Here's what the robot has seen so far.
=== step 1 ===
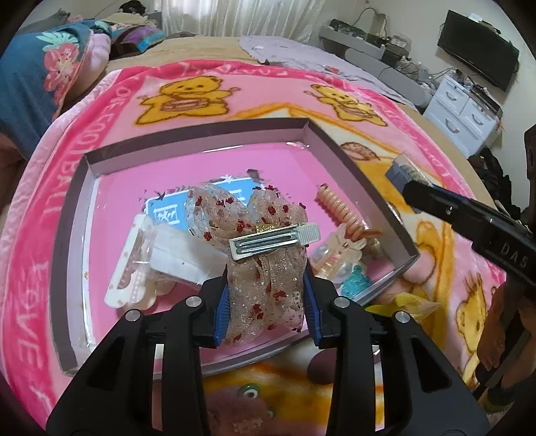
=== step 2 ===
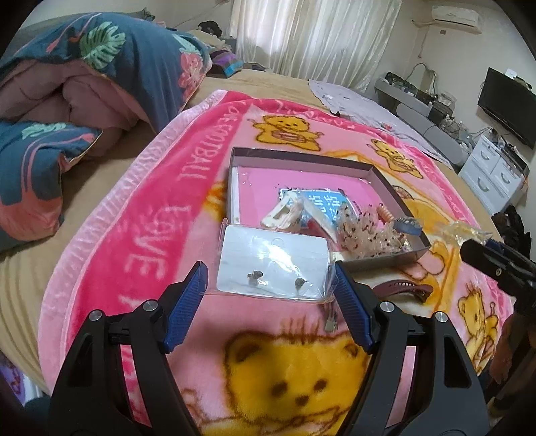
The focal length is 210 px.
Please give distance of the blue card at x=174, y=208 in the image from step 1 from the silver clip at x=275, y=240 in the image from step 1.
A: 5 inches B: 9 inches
A
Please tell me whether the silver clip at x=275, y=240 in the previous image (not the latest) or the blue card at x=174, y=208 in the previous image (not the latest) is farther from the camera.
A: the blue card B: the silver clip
A
